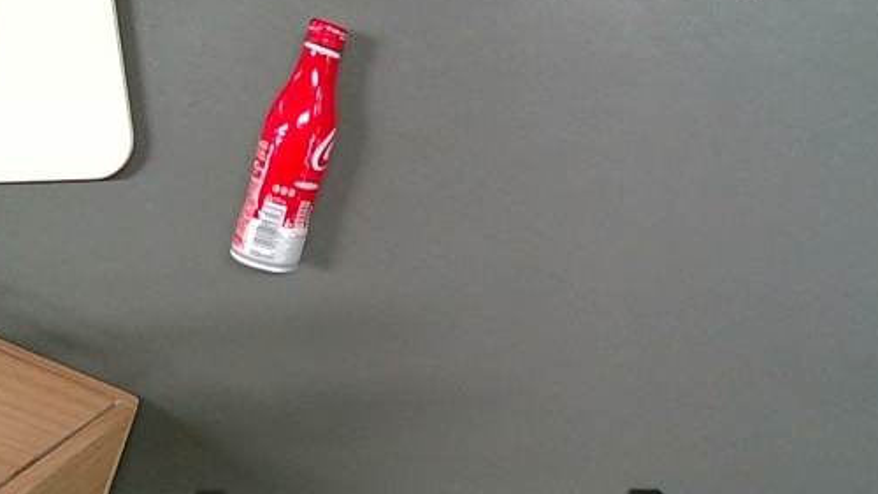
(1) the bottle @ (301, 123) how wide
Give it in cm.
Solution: ~5.1 cm.
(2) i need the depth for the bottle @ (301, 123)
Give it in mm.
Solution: ~482 mm.
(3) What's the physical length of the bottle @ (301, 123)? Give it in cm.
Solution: ~18.3 cm.
